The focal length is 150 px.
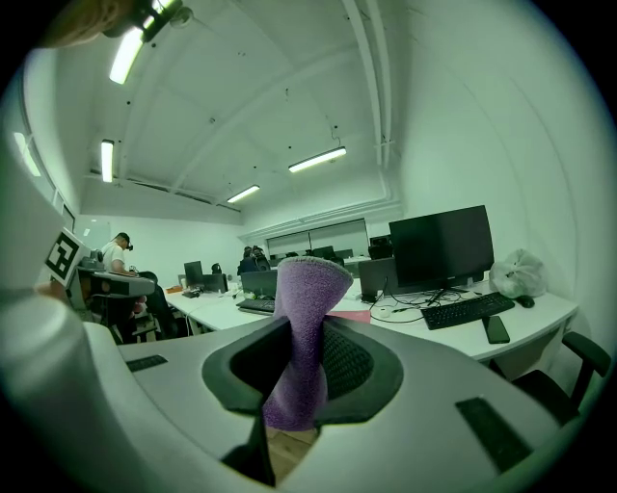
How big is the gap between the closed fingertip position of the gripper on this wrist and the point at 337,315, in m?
0.756

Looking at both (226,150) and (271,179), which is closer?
(226,150)

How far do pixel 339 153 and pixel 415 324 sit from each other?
9.071 feet

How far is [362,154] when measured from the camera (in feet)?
10.157

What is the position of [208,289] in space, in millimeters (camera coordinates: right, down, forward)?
(-1383, 645, 1780)

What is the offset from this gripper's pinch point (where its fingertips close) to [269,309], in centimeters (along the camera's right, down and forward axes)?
(-23.6, 37.9, 78.2)

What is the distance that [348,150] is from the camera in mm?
2988

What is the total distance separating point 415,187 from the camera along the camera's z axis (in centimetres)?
211.5

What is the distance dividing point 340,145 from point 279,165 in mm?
1570

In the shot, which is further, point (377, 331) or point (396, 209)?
point (396, 209)

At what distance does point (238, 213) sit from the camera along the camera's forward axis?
5338mm

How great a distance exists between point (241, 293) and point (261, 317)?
2.307 ft

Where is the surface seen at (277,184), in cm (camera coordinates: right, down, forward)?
(-89.8, -181.8, 420.5)

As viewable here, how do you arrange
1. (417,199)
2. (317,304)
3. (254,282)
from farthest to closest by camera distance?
(417,199) > (254,282) > (317,304)

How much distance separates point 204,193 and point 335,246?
443.3 cm

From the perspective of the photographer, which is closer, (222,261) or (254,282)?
(254,282)

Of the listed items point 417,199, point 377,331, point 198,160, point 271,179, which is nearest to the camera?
point 377,331

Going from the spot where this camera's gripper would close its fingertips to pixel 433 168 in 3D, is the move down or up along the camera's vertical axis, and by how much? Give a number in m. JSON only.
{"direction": "up", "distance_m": 0.979}

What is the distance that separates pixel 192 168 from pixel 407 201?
485.8 centimetres

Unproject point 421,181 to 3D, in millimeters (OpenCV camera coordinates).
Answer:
(1751, -950, 1770)

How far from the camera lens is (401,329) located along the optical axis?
0.484m

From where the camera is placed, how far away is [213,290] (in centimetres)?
172.7

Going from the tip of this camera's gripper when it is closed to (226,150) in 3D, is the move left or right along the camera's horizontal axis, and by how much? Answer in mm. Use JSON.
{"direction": "left", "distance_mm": 1714}

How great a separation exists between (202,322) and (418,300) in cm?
138.5

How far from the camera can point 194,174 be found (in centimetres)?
300.9

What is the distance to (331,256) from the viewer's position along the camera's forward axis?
176.1 centimetres

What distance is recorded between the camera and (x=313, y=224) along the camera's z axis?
4344 mm
